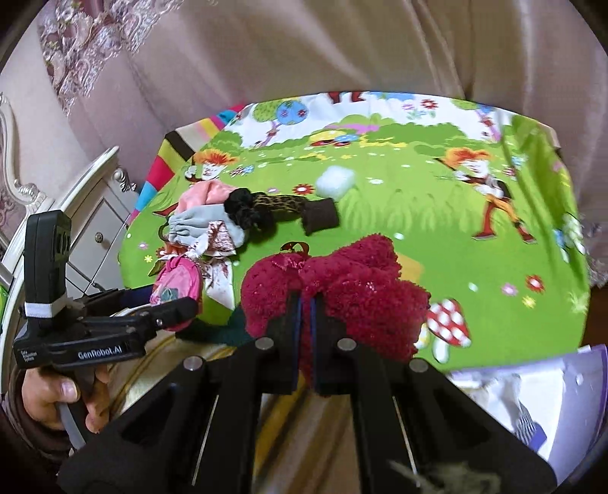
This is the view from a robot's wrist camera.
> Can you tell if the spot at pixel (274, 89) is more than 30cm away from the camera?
Yes.
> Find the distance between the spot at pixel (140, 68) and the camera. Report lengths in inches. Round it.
17
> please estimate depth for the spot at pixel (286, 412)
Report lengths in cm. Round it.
14
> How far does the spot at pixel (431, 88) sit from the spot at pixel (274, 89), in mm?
447
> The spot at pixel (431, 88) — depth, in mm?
465
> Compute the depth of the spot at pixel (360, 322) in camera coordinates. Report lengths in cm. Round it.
12
